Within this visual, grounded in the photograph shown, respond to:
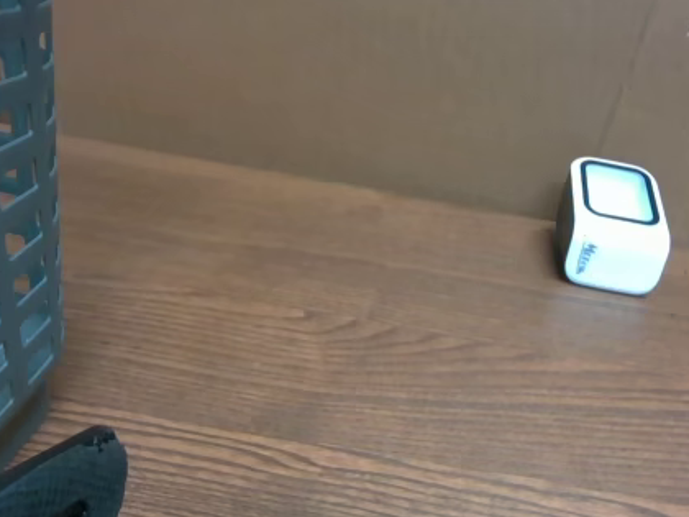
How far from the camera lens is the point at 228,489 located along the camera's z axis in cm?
27.5

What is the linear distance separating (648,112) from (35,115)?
0.547 metres

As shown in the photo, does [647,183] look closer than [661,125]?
Yes

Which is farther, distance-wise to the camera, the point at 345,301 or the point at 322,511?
the point at 345,301

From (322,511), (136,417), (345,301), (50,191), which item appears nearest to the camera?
(50,191)

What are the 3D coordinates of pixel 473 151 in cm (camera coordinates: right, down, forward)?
(14.7, -12.1, 59.5)

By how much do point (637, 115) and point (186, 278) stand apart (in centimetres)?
47.6

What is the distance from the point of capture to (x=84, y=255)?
0.451 metres

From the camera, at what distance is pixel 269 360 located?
36.0 cm

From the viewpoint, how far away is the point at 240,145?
0.658m

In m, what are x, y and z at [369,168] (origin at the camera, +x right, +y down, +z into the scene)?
(0.032, -0.106, 0.633)

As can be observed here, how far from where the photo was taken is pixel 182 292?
418 mm

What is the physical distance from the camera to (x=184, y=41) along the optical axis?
0.616m

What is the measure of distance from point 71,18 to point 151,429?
20.69 inches

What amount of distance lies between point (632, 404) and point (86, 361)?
0.360m

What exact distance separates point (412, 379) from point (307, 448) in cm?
8.9

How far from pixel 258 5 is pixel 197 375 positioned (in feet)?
1.352

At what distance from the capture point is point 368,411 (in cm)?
32.7

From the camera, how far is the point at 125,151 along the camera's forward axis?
64.5 cm

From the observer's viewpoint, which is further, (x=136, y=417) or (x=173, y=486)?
(x=136, y=417)

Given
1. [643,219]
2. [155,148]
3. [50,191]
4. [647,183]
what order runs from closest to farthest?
[50,191] → [643,219] → [647,183] → [155,148]

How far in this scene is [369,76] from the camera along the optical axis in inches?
23.00

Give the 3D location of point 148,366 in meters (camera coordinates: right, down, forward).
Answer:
(-0.121, 0.068, 0.347)
